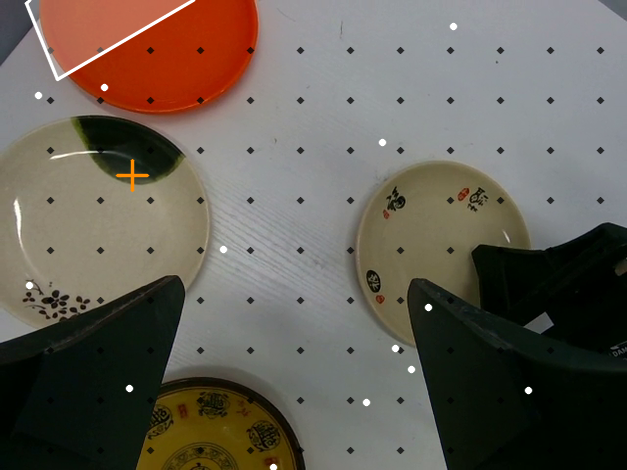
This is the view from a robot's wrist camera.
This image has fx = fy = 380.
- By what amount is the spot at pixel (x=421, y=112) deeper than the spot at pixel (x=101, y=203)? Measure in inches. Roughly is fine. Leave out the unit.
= 2
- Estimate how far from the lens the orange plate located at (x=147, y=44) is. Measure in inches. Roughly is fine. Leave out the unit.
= 11
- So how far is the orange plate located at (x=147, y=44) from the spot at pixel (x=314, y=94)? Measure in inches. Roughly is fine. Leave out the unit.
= 5
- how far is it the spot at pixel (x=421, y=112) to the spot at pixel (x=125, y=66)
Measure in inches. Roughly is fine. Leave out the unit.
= 9
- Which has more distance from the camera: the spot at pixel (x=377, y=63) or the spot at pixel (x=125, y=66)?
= spot at pixel (x=377, y=63)
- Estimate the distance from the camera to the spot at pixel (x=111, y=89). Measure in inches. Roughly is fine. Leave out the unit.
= 11
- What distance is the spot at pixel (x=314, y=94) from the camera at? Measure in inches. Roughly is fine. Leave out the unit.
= 12
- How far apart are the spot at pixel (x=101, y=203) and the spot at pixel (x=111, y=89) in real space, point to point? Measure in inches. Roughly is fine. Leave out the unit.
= 3
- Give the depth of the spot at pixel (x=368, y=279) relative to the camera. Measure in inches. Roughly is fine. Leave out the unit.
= 12
